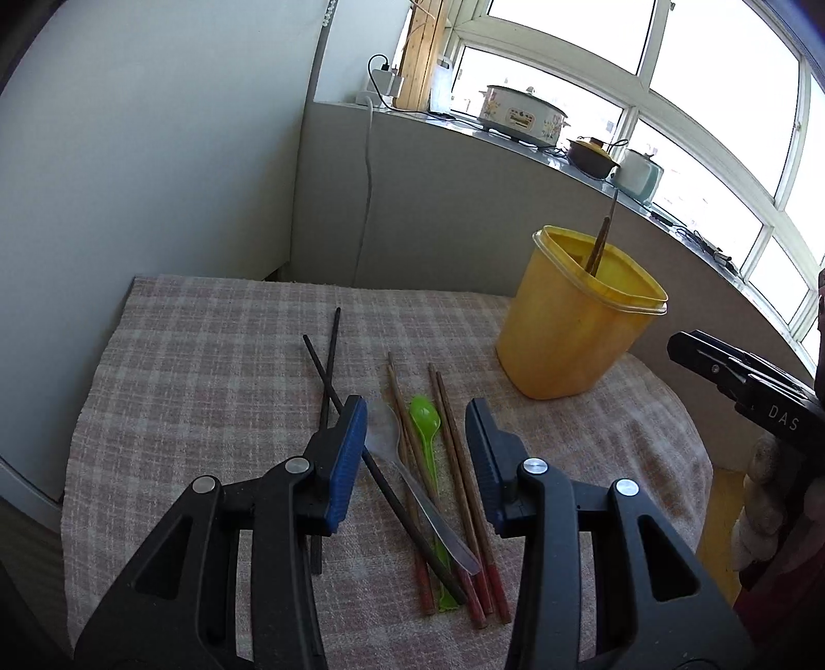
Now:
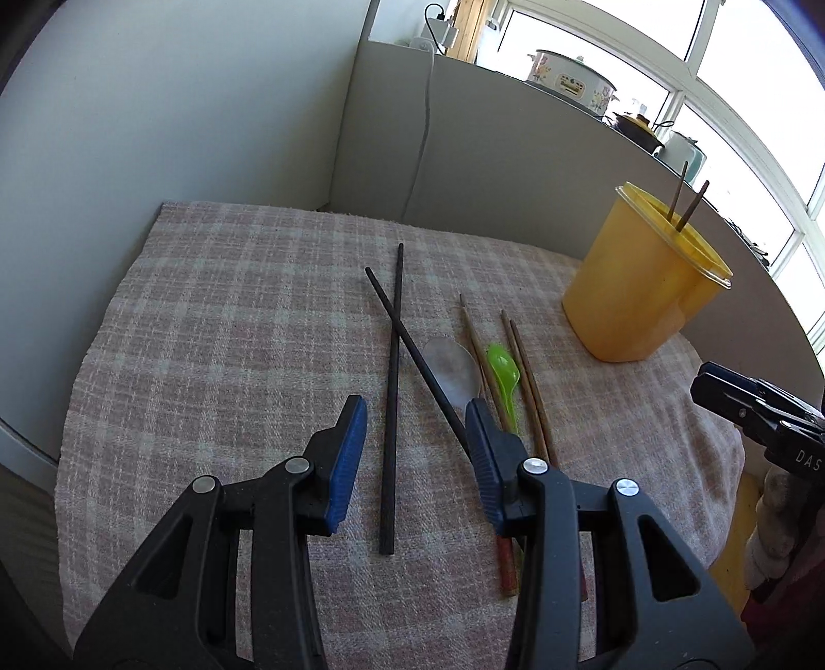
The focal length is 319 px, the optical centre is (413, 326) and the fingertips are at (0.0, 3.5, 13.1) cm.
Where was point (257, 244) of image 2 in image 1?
[214, 317]
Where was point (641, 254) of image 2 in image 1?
[557, 298]
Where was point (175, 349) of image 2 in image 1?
[151, 410]
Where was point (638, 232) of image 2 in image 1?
[552, 277]
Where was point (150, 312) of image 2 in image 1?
[130, 378]
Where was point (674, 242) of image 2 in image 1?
[584, 284]
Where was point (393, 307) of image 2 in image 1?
[325, 370]
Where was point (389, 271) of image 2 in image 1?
[325, 335]
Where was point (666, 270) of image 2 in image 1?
[581, 311]
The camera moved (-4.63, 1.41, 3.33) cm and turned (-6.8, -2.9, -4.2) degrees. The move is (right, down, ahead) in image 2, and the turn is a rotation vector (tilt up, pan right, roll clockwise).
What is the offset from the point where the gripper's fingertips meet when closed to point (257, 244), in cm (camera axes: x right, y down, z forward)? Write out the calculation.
Match in image 1: (214, 317)
Lens distortion: too large to triangulate
Depth by eye ~ 23.5 cm
Right of the camera ~ -13.0 cm
Down from the camera ~ -6.8 cm
From the fingertips = (right, down, depth) - fingertips = (-13.0, -6.8, 23.5) - (0.0, 3.5, 13.1) = (-13.0, -10.3, 10.4) cm
Between the fingers? no
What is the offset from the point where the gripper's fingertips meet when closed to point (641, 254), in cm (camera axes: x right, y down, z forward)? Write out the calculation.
Match in image 1: (557, 298)
Lens distortion: too large to triangulate
Depth by eye ~ 19.2 cm
Right of the camera ~ 17.2 cm
Down from the camera ~ -5.5 cm
From the fingertips = (right, down, depth) - fingertips = (17.2, -5.5, 19.2) - (0.0, 3.5, 13.1) = (17.2, -9.0, 6.1) cm
Between the fingers? no
